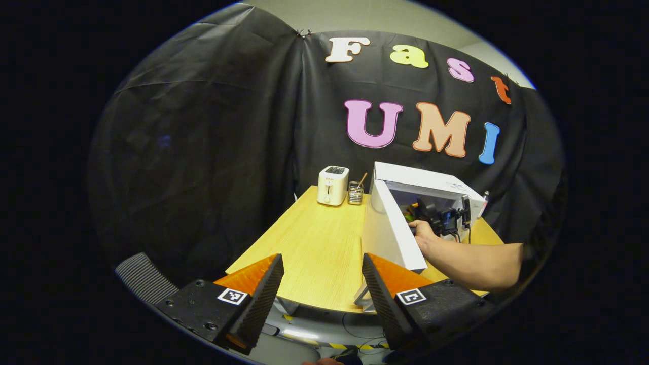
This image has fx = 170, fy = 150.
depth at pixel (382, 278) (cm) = 9.3
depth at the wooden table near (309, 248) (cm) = 45.5
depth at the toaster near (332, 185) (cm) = 68.0
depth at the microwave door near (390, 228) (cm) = 24.2
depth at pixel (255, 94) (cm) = 52.3
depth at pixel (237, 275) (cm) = 8.8
